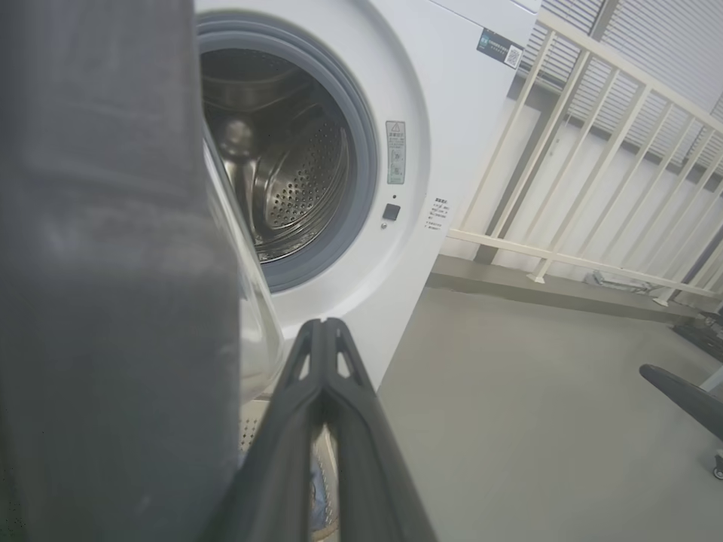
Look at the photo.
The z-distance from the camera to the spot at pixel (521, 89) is 4.6 feet.
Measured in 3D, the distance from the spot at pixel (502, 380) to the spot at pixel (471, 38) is 3.1 feet.
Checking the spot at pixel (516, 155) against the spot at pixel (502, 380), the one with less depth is the spot at pixel (502, 380).
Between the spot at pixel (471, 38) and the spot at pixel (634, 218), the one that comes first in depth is the spot at pixel (471, 38).
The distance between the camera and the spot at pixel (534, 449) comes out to 2.9 feet.
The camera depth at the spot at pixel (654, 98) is 5.2 feet.
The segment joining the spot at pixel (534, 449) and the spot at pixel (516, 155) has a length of 3.9 feet.
